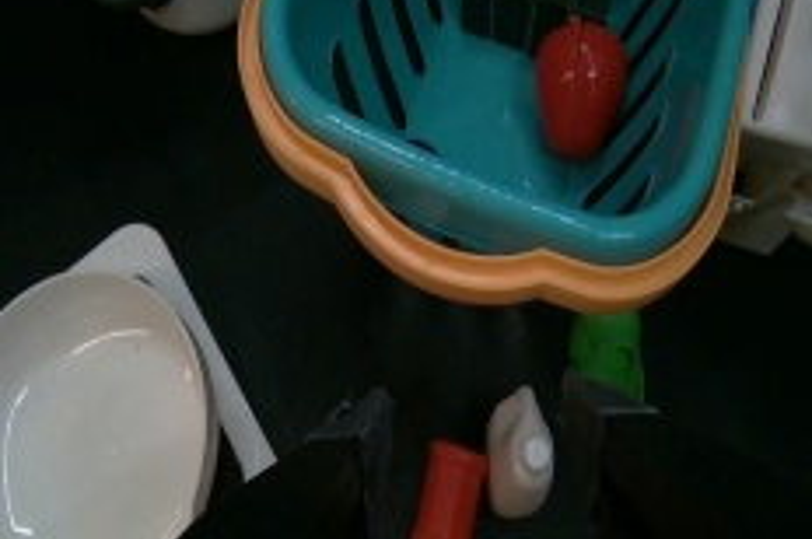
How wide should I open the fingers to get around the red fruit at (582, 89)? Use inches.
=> 1.7 in
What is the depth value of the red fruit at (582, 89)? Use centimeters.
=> 29.2 cm
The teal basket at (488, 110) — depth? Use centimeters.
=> 33.2 cm
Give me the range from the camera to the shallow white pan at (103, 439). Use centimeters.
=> 25.7 cm
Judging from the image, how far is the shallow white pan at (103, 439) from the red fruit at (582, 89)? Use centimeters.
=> 27.3 cm
